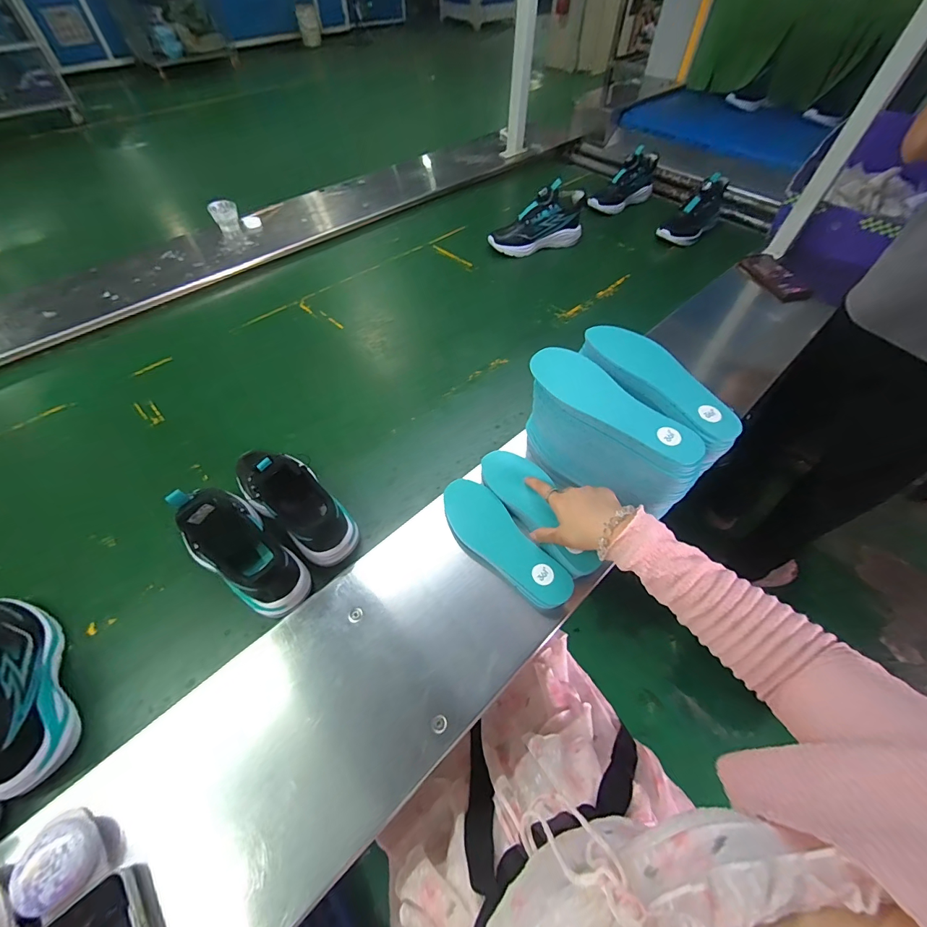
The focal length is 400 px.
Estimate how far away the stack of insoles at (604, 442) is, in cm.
56.3
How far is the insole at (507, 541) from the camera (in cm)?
53.9
